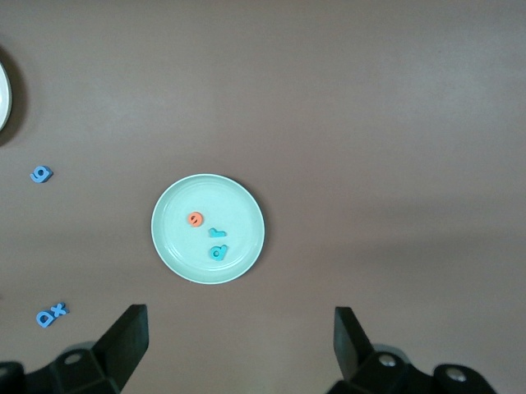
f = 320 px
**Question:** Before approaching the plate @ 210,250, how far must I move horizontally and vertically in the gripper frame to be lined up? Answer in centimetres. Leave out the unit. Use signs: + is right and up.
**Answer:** [-8.4, -8.3]

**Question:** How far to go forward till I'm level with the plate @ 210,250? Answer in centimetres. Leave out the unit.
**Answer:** 40.7

